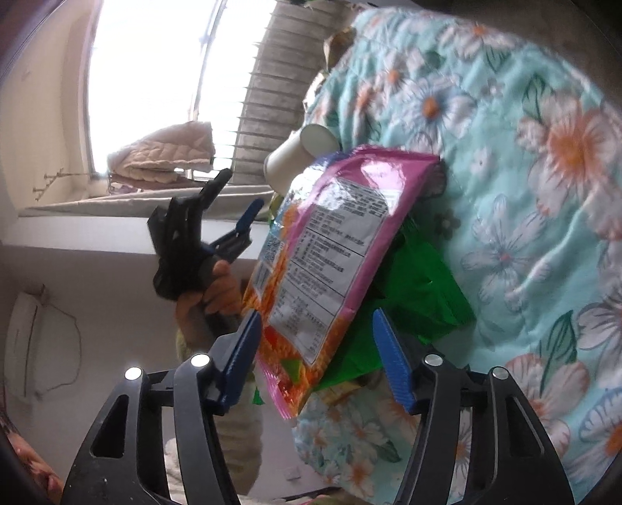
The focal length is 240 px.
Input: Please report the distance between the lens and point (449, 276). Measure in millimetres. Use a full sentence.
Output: The distance between the lens and point (449, 276) is 114 mm.
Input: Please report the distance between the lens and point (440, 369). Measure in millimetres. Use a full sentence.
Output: The distance between the lens and point (440, 369) is 68 mm.
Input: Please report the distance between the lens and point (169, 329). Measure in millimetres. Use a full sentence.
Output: The distance between the lens and point (169, 329) is 1312 mm.
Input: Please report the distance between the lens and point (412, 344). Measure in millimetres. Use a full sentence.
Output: The distance between the lens and point (412, 344) is 85 mm.
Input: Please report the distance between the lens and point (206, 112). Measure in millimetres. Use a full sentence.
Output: The distance between the lens and point (206, 112) is 1718 mm.
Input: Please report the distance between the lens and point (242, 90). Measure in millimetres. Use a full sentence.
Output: The distance between the lens and point (242, 90) is 1665 mm.
